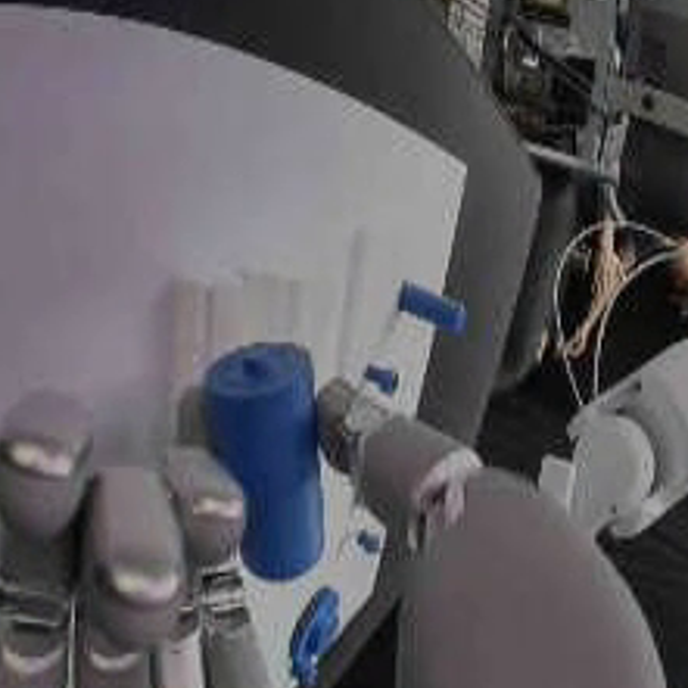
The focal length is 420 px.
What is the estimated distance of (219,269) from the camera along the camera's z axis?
155mm

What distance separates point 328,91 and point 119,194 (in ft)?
0.35

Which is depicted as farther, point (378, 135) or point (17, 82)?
point (378, 135)

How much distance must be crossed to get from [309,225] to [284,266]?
0.83 inches

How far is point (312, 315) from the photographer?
21.0cm

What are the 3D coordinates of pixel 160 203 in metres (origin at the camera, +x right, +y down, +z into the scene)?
(-0.057, -0.039, 0.128)

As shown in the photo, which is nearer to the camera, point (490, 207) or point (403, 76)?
point (403, 76)

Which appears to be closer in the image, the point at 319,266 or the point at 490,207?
the point at 319,266

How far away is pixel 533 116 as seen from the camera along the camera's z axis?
1.22 metres

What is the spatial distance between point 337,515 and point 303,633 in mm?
84

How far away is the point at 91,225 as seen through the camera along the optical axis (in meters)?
0.11

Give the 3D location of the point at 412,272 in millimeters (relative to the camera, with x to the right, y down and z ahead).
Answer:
(48, -41, 300)

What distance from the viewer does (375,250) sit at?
245 millimetres

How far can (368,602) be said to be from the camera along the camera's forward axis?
1.547 feet

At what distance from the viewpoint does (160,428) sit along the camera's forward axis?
5.74 inches

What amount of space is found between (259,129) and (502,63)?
4.341 ft

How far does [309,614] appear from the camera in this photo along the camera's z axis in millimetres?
296

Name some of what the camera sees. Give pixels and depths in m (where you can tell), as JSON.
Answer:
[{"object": "upright blue cylinder", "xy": [269, 452]}, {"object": "board", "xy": [17, 188], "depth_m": 0.088}]
